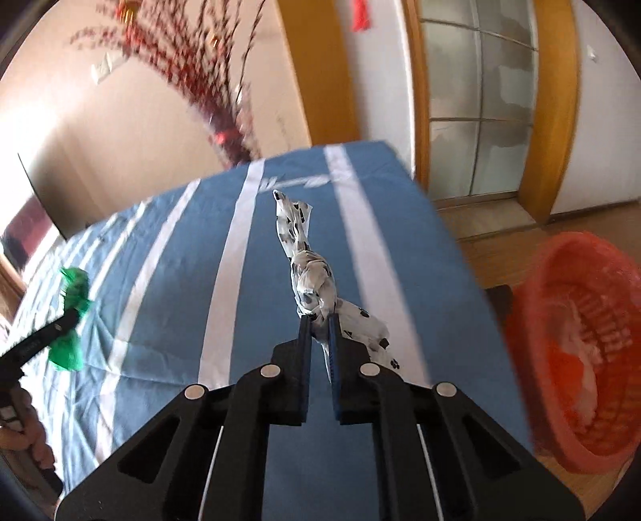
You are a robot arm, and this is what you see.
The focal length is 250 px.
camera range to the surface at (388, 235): 9 inches.
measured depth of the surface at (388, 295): 7 inches.
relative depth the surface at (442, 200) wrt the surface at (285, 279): 44 inches.
